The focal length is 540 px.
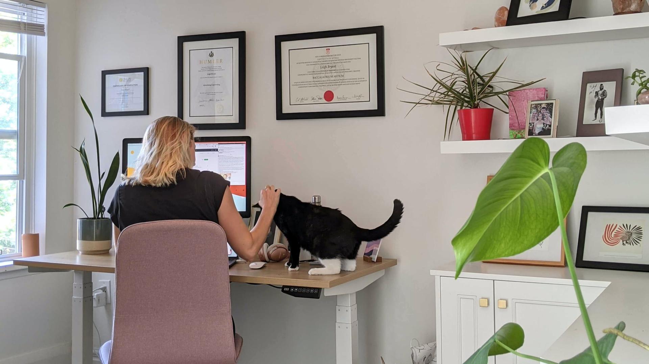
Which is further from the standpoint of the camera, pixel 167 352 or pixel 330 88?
pixel 330 88

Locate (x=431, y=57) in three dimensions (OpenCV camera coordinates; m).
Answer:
(0.48, -0.56, 2.43)

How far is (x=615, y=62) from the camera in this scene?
212 centimetres

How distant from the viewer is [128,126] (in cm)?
308

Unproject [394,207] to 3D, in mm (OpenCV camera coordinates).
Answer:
(272, 98, 2105)

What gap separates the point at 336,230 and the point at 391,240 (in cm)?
47

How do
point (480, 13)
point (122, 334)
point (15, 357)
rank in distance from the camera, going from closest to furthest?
1. point (122, 334)
2. point (480, 13)
3. point (15, 357)

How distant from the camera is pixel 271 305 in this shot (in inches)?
109

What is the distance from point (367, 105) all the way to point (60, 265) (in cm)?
153

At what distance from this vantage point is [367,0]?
2.54 meters

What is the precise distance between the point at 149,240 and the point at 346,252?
0.76 meters

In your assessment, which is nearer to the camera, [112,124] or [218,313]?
[218,313]

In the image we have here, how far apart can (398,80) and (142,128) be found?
1.48 m

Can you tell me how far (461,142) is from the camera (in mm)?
2176

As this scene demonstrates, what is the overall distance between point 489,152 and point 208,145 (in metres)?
1.33

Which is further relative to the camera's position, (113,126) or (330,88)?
(113,126)

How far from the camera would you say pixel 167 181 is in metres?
1.88

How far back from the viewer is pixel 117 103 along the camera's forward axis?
3.09 m

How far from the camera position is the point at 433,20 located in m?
2.43

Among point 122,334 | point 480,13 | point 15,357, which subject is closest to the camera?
point 122,334

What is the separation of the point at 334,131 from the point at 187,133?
2.59 ft

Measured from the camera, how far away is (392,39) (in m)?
2.50

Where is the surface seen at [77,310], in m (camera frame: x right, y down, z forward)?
(-1.15, 0.60, 2.53)
